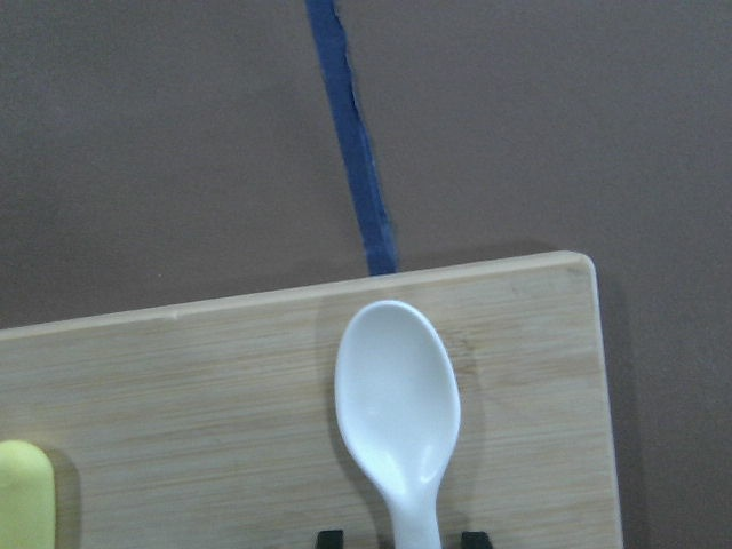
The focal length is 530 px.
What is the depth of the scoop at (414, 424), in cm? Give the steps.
Actual span ≈ 3.2 cm
Edge pixels: (339, 424), (459, 424)
Apparent span = 459 − 339 = 120 px
Depth = focal length × actual span / apparent span = 530 × 3.2 / 120 = 14.1 cm
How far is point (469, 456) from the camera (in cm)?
14.9
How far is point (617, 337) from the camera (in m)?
0.162
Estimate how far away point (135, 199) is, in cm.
16.3
